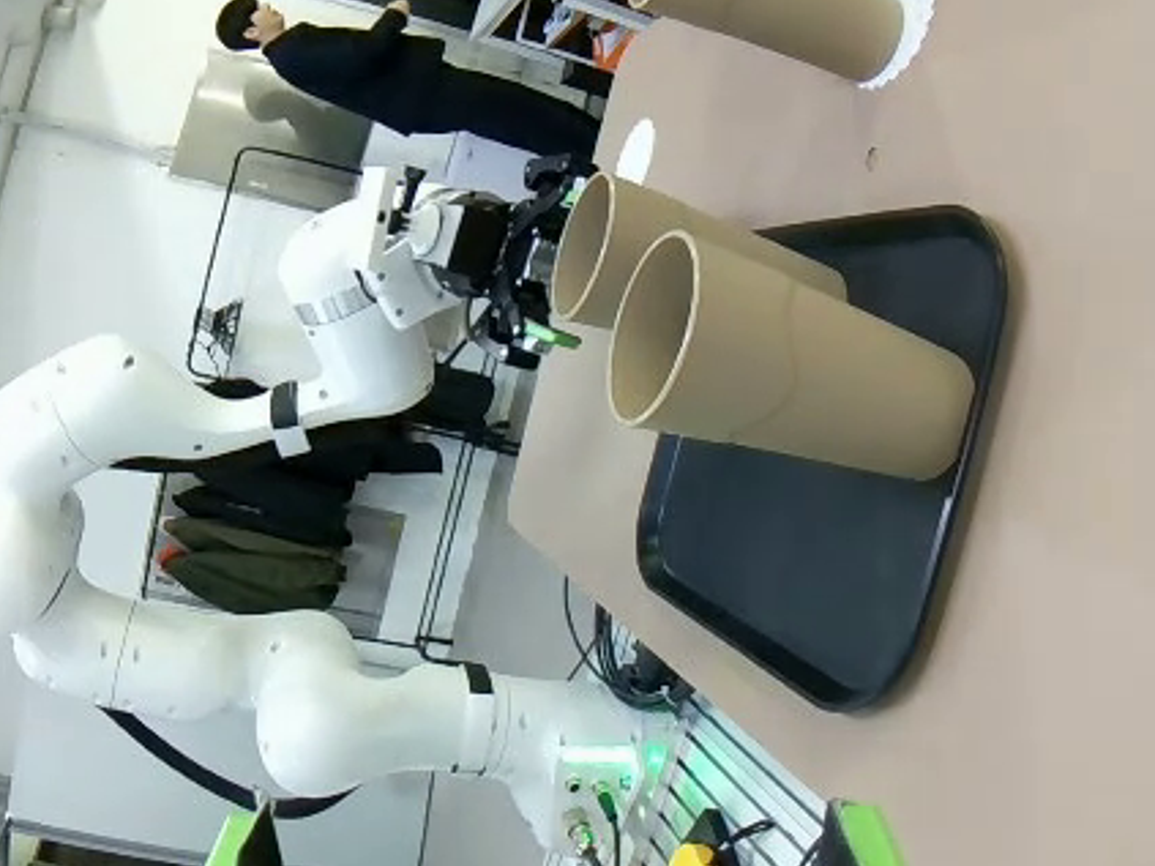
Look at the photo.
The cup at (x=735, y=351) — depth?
382 mm from the camera.
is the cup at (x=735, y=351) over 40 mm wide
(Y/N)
Y
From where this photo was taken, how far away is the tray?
It's roughly 553 mm from the lens.
